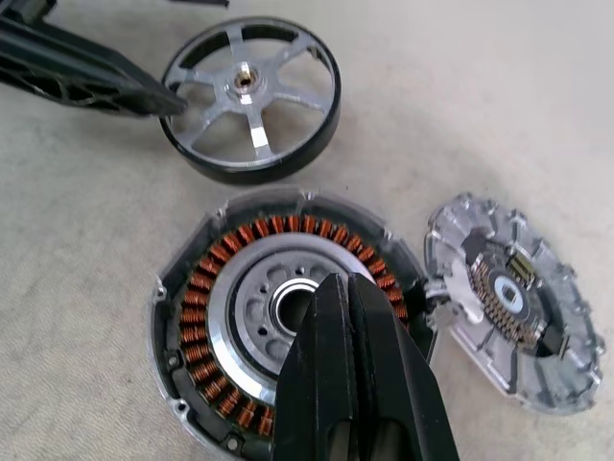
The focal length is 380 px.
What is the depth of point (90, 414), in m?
0.14
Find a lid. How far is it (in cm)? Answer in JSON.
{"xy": [519, 319], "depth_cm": 16.8}
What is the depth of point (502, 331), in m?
0.16
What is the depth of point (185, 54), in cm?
18.8
